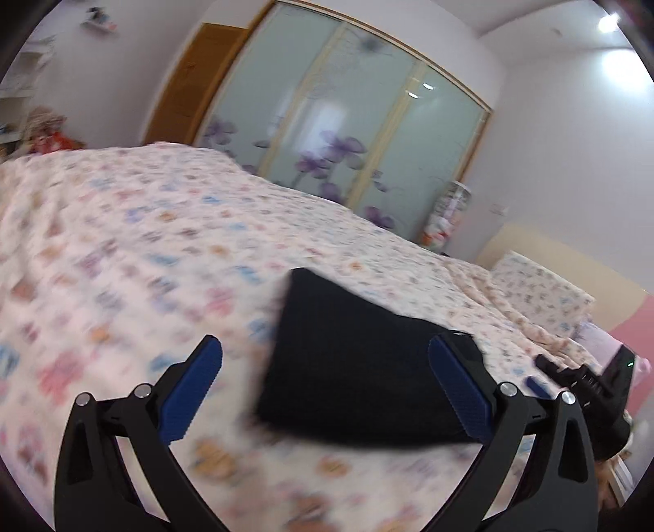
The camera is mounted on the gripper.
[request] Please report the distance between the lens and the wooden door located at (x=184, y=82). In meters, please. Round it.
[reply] about 2.03m
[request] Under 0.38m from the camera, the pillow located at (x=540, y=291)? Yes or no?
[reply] no
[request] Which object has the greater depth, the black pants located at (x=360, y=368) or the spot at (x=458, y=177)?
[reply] the spot at (x=458, y=177)
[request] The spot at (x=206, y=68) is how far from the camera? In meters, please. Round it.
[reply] about 1.97m
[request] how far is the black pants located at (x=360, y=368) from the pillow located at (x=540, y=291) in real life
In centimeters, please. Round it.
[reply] about 118cm
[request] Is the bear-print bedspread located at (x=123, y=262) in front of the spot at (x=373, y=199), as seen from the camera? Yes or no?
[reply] yes
